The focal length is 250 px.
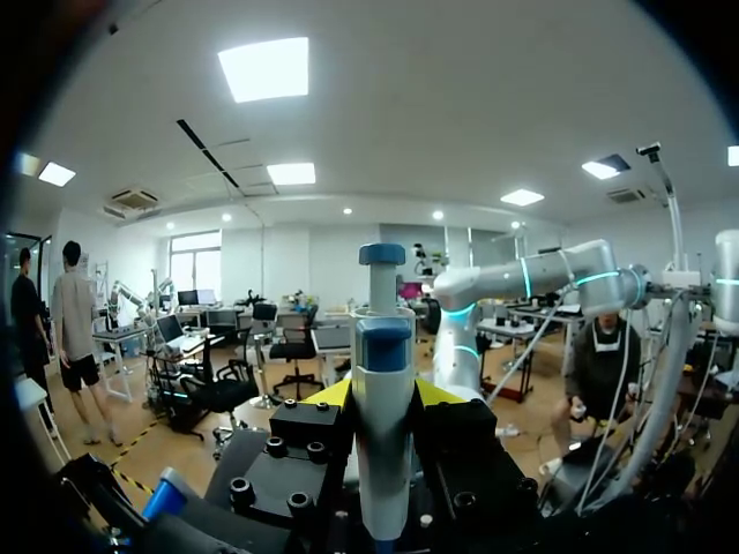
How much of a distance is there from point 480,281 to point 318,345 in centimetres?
147.8

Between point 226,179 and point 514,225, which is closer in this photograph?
point 226,179

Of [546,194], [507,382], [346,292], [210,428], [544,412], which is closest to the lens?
[210,428]

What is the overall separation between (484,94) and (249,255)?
16.616 ft

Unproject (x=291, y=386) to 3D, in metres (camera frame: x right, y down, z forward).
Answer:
(-1.046, 1.142, 2.585)

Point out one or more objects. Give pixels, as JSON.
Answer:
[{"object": "rigid pipette", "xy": [381, 391]}]

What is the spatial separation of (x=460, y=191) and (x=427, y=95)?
2.391 meters

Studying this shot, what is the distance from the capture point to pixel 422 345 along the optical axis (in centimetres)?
439.2

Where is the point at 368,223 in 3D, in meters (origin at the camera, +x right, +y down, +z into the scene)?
(-0.267, -1.476, 5.397)

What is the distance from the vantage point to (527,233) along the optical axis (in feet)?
17.001

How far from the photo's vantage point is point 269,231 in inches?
190.82

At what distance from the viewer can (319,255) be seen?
16.851 feet

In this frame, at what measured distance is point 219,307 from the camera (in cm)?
431.7

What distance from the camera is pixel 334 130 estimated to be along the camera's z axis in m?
1.954

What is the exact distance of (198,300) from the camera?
4440mm

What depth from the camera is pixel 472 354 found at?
0.473 m

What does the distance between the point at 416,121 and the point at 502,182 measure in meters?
1.983

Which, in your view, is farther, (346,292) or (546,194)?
(346,292)
